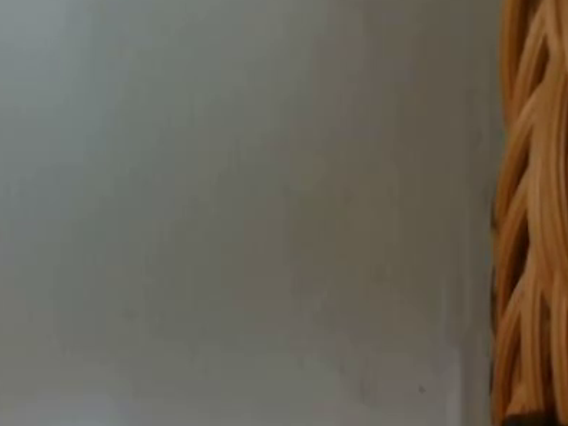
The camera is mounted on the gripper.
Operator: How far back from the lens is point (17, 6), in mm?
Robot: 119 mm.
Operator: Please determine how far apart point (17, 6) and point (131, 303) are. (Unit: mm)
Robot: 45 mm.
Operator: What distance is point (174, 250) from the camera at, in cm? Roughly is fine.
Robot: 13 cm.
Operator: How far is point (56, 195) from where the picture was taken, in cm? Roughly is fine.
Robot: 12 cm.
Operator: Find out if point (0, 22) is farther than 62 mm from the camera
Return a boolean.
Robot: True
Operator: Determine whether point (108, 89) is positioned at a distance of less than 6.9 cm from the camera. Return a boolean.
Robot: False
